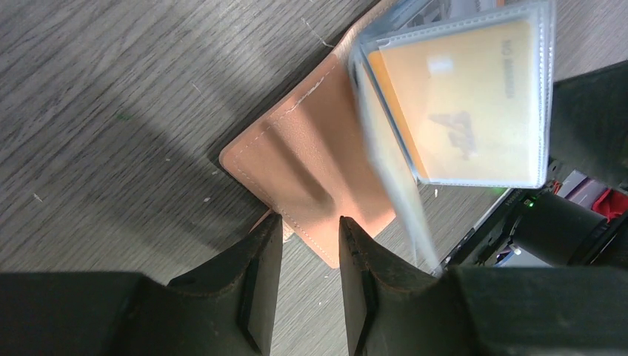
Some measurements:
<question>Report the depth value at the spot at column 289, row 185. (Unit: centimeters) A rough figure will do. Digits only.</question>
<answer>14</answer>
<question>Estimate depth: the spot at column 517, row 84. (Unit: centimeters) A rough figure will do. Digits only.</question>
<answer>10</answer>
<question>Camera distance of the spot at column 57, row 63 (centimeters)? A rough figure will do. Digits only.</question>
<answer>8</answer>
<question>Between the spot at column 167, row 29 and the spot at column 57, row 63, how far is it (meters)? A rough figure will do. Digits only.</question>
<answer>0.03</answer>
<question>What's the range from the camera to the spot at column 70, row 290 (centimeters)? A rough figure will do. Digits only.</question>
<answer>3</answer>
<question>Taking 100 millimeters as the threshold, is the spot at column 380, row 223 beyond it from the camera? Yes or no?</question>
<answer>Yes.</answer>
